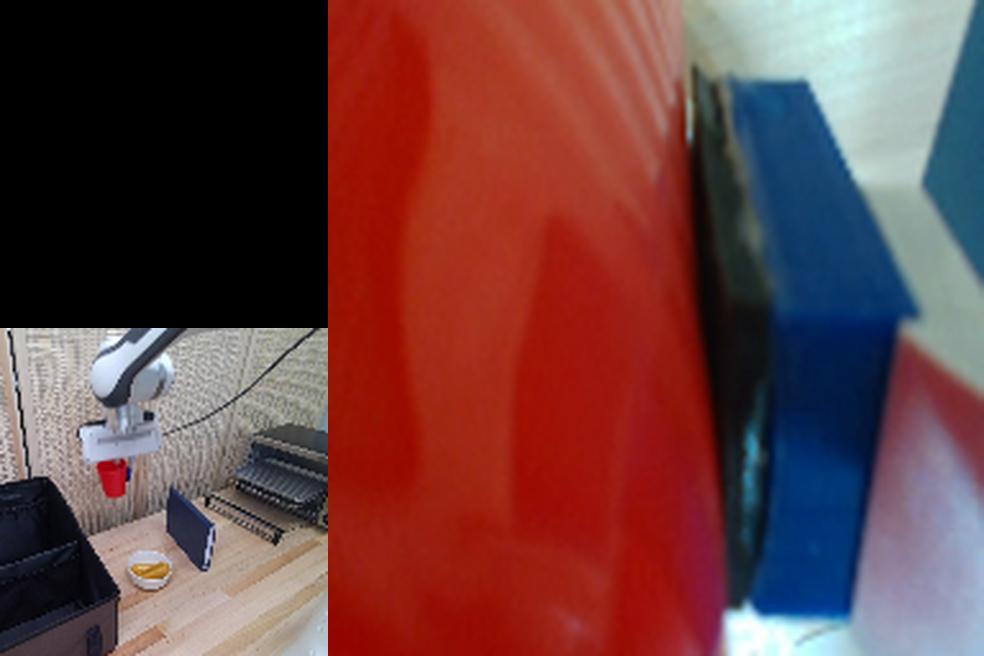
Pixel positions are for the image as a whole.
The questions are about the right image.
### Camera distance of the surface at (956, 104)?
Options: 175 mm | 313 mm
313 mm

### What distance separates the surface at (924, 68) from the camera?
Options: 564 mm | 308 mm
308 mm

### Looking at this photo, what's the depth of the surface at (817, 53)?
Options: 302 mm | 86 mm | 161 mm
302 mm

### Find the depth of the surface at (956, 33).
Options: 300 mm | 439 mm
300 mm

